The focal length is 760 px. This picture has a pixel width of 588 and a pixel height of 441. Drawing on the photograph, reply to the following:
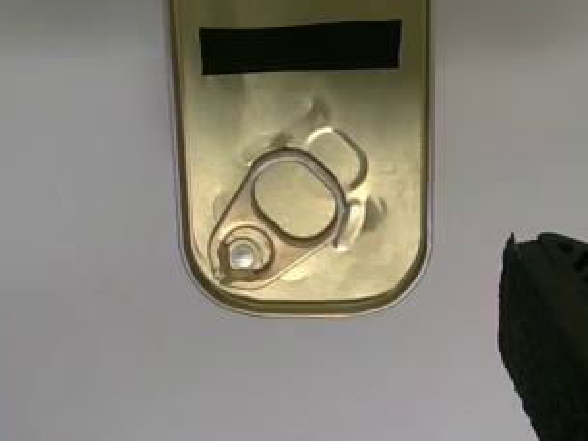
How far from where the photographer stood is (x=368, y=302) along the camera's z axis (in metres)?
0.173

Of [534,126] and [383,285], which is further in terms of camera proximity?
[534,126]

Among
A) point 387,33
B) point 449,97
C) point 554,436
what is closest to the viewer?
point 554,436

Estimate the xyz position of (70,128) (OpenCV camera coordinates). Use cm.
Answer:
(-6.4, -2.6, 21.7)

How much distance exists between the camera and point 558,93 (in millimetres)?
209

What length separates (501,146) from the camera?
0.699 ft

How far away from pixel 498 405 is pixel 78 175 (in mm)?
143

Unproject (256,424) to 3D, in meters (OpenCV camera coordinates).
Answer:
(-0.012, 0.063, 0.236)

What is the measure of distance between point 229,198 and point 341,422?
0.317 ft

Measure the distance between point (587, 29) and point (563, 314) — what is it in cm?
13.5

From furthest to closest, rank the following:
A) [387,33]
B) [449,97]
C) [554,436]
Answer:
[449,97] > [387,33] > [554,436]

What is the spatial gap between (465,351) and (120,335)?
0.104m

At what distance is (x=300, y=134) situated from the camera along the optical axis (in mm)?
168

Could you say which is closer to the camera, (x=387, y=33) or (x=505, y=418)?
(x=387, y=33)

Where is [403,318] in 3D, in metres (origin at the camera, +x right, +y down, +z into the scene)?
(0.032, 0.029, 0.226)

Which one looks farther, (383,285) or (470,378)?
(470,378)

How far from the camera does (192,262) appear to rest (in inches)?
6.82

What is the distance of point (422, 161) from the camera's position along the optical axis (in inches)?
6.60

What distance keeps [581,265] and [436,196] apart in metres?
0.112

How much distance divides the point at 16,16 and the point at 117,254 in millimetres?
73

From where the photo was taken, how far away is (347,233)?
17.1cm

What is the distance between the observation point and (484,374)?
0.229 metres

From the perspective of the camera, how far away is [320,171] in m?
0.169
